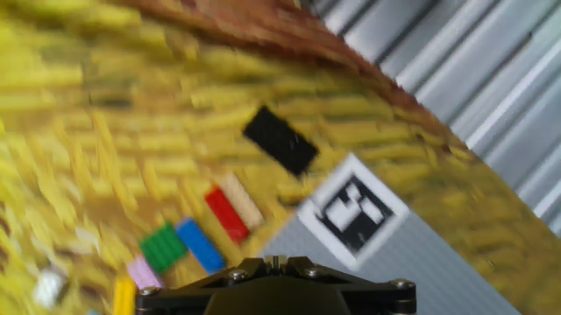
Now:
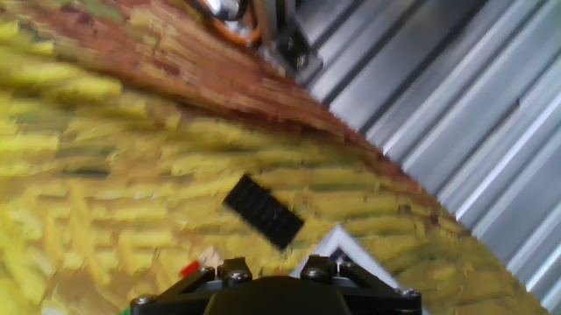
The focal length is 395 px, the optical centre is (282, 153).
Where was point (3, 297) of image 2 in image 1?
[36, 221]
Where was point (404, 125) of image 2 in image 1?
[418, 56]
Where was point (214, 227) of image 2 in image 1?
[233, 155]
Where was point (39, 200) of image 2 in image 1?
[67, 131]
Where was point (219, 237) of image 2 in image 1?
[238, 165]
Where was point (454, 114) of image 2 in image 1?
[468, 45]
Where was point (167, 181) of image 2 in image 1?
[187, 111]
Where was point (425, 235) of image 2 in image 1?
[437, 163]
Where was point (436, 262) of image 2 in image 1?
[448, 188]
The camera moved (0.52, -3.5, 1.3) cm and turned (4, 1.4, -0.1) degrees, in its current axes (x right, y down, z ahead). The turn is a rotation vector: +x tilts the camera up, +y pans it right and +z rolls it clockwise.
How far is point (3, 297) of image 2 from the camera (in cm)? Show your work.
Same point in image 1: (36, 221)
Lens distortion: small
With the camera's turn undone = (36, 221) rotated by (-4, -1.4, 0.1) degrees = (18, 251)
Shift in y = 251 − 297 = -46 px
Pixels from centre = 251 − 153 = 98 px
Depth = (focal length × move down − pixels from centre × move ahead) ÷ shift = (395 × (-3.5) − 98 × 1.3) ÷ (-46) = (-1382.5 − 127.4) ÷ (-46) = -1509.9 ÷ (-46) = 32.8 cm
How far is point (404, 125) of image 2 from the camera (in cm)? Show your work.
Same point in image 1: (418, 56)
Lens distortion: small
With the camera's turn undone = (418, 56) rotated by (-4, -1.4, 0.1) degrees = (406, 86)
Shift in y = 86 − 125 = -39 px
Pixels from centre = 86 − 153 = -67 px
Depth = (focal length × move down − pixels from centre × move ahead) ÷ shift = (395 × (-3.5) − (-67) × 1.3) ÷ (-39) = (-1382.5 − (-87.1)) ÷ (-39) = -1295.4 ÷ (-39) = 33.2 cm
